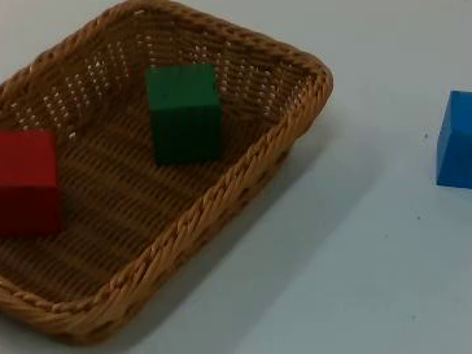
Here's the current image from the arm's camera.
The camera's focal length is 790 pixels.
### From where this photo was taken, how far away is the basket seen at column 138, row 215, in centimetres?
54.7cm from the camera.

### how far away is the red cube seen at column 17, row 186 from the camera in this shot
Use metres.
I'd say 0.492m.

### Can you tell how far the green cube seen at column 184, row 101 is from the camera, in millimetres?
Estimated at 545mm.

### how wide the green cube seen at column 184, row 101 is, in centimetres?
It measures about 4.8cm.

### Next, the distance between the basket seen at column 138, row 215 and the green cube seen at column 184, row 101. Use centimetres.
Estimated: 8.5cm.

